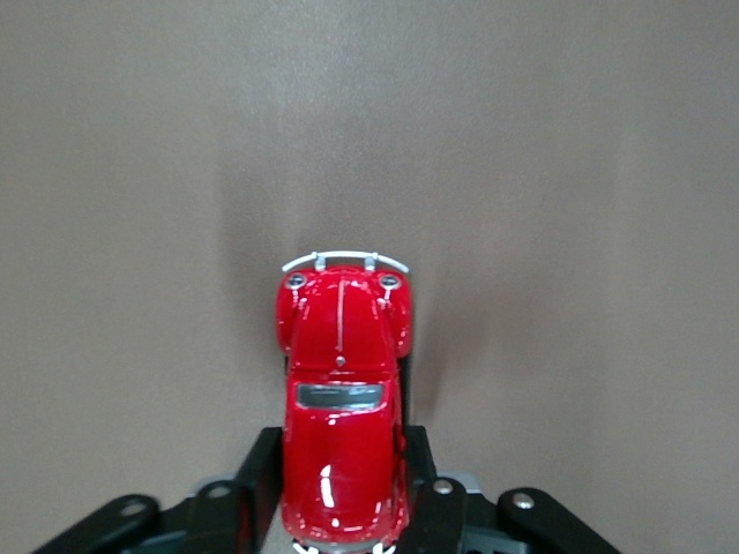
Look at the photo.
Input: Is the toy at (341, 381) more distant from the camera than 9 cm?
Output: Yes.
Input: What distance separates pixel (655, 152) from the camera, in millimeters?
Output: Approximately 159 mm.
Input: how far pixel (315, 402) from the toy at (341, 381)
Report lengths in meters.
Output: Approximately 0.010 m.
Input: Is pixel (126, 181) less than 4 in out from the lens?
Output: No.
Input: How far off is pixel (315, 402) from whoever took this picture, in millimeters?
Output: Approximately 134 mm.
